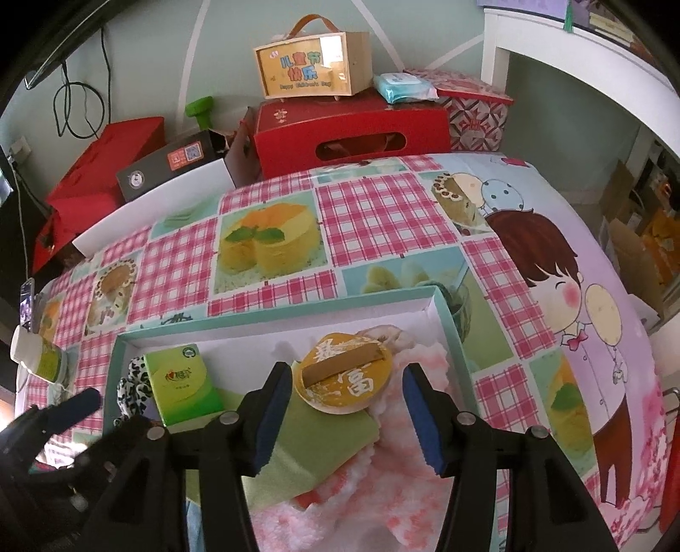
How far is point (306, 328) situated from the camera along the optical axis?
0.644ft

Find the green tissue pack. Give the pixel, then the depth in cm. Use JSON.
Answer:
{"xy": [183, 384], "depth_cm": 15.0}

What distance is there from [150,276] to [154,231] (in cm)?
8.6

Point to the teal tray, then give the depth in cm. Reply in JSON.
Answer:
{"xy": [451, 336], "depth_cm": 16.0}

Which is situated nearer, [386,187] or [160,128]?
[386,187]

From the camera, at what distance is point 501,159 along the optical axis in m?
0.312

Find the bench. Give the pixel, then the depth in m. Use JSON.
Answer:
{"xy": [383, 212], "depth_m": 0.258}

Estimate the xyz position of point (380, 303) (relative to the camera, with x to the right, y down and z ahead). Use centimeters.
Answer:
(2.5, 0.3, 18.4)

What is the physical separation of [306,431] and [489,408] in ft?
0.419

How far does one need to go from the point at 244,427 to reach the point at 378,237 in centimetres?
20.7

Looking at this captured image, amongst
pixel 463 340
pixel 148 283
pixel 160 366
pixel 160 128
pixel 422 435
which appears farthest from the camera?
pixel 160 128

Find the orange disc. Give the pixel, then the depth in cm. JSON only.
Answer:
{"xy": [344, 378], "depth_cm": 12.5}

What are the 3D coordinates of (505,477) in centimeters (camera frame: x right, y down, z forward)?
(11.3, 12.4, 12.5)

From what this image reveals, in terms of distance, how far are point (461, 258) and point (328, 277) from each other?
123 mm

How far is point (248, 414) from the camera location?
76 mm

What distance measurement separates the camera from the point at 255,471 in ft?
0.199

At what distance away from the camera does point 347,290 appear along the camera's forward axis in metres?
0.215

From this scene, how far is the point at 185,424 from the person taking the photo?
0.132m

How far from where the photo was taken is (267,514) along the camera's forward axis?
0.110 metres

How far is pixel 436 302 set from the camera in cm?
17.8

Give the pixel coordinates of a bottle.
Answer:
[41, 357]

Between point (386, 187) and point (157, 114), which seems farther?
point (157, 114)
